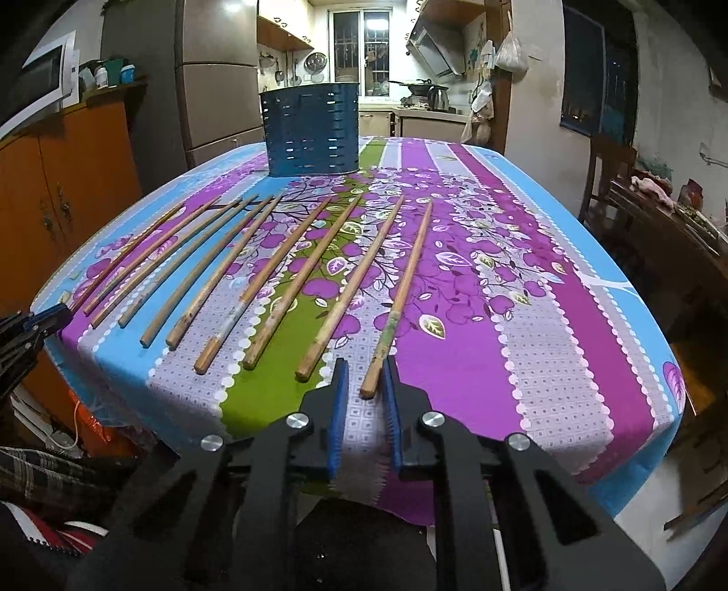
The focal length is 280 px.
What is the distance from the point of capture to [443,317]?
0.533 feet

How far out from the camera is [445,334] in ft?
0.500

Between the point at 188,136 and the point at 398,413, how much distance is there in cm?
111.2

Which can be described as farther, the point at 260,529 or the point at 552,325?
the point at 552,325

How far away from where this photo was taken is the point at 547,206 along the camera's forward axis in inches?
12.86

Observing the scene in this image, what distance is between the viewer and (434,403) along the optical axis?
0.395 ft

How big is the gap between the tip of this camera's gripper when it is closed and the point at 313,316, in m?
0.055

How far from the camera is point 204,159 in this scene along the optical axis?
2.749ft

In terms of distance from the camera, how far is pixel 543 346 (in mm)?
142

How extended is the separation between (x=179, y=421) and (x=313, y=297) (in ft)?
0.378

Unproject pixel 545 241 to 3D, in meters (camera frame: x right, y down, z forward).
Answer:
(0.185, -0.062, 0.240)

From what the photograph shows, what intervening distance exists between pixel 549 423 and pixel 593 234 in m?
1.838

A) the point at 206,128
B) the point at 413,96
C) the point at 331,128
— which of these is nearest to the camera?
the point at 331,128

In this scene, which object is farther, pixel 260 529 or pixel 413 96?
pixel 413 96

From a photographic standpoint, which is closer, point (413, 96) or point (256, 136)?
point (256, 136)

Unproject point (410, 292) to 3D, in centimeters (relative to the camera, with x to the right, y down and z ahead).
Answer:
(2.9, -0.6, 18.1)

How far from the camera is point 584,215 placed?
4.489ft

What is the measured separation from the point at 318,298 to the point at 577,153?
6.324 ft

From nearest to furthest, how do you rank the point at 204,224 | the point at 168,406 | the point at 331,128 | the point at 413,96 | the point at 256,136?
the point at 168,406
the point at 204,224
the point at 331,128
the point at 256,136
the point at 413,96

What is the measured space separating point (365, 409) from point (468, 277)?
0.407 feet

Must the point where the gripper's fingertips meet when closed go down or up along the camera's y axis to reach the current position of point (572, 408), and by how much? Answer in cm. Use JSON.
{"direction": "down", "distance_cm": 2.0}

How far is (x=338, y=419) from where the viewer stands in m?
0.083

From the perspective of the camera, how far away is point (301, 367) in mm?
132

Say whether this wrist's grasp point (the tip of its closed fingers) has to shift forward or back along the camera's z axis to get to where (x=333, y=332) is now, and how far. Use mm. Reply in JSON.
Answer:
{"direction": "forward", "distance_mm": 24}

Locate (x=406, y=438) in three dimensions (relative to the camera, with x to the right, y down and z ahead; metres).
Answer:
(0.012, 0.039, 0.072)

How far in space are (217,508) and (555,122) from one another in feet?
6.222

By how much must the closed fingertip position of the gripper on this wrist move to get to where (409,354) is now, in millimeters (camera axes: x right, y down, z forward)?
(21, -8, 13)
